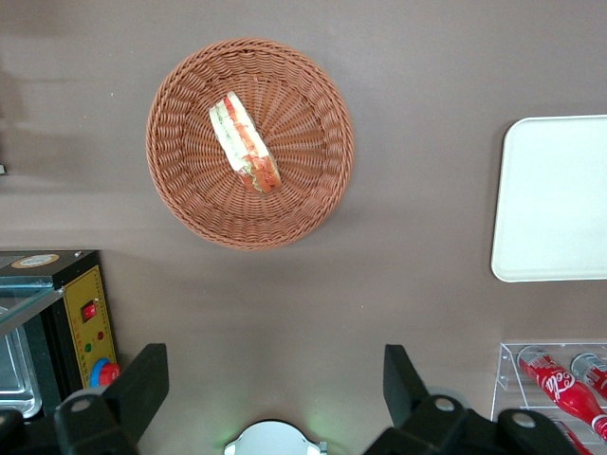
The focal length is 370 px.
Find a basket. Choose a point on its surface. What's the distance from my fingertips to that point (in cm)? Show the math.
Where the fingertips would meet: at (278, 350), depth ≈ 16.3 cm
Basket: at (294, 103), depth ≈ 54.4 cm
Forward = object depth - fingertip depth = 54.4 - 16.3 = 38.1 cm
Right of the fingertips ≈ -0.5 cm
Down from the fingertips ≈ -24.3 cm
Straight-line distance = √(forward² + right² + down²) = √(38.1² + (-0.5)² + (-24.3)²) = 45.2 cm
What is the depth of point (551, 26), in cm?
51.9
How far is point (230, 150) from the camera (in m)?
0.462
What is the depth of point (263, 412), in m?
0.710
